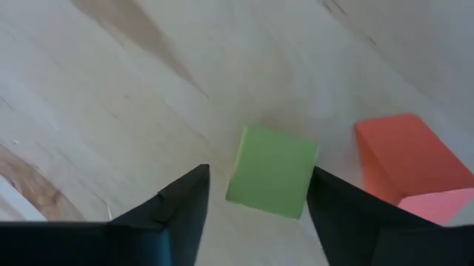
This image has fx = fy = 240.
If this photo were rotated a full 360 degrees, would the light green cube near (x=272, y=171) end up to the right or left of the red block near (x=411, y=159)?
left

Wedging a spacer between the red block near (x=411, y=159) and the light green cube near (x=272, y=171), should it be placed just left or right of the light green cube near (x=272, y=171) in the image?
right

